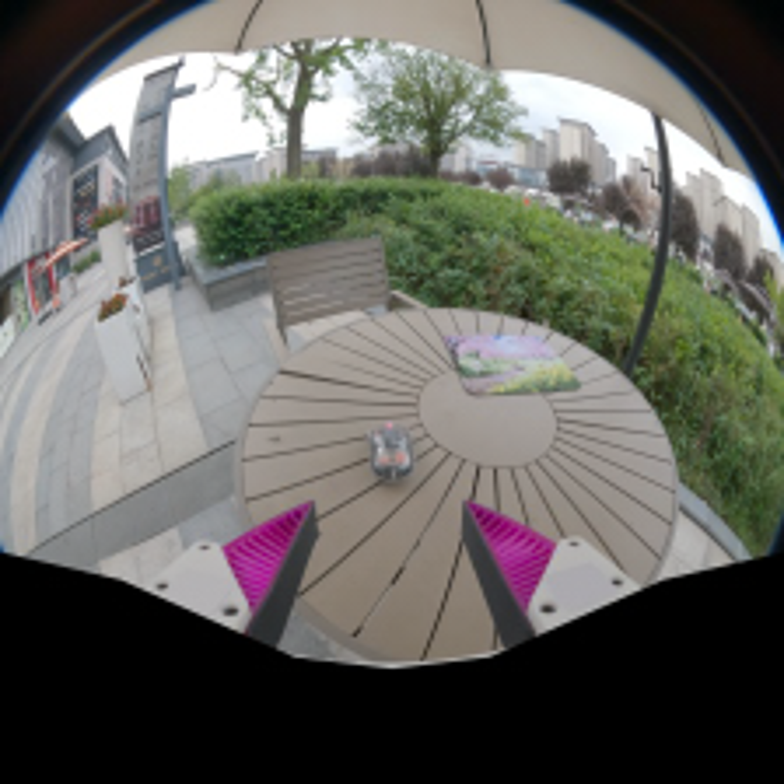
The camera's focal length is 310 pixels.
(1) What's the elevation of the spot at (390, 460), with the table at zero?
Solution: 2.8 centimetres
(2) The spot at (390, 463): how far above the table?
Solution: 2.7 centimetres
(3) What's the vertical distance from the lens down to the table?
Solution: 34.2 centimetres
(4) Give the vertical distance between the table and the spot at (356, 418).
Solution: 0.0 centimetres
